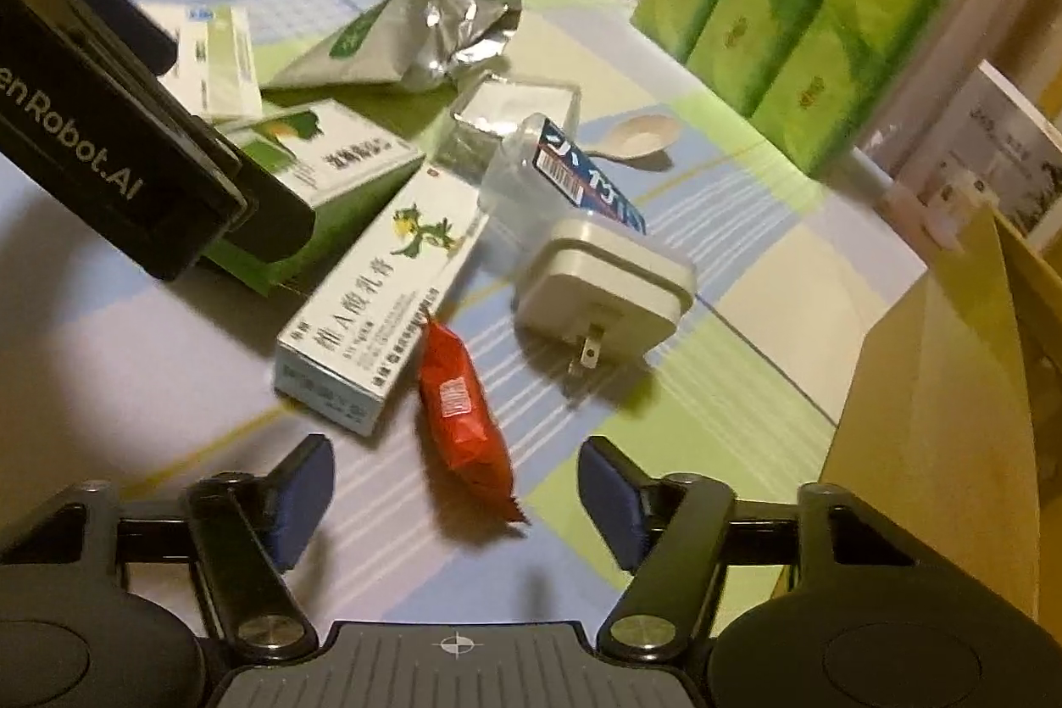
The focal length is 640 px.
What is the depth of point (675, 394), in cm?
27.7
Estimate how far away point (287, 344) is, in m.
0.198
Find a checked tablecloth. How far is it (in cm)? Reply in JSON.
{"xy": [712, 388], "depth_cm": 28.8}
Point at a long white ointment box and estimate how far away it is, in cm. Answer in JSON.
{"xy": [386, 294], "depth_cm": 22.6}
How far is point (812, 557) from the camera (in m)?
0.066
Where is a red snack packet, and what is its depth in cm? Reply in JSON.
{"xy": [464, 418], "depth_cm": 19.1}
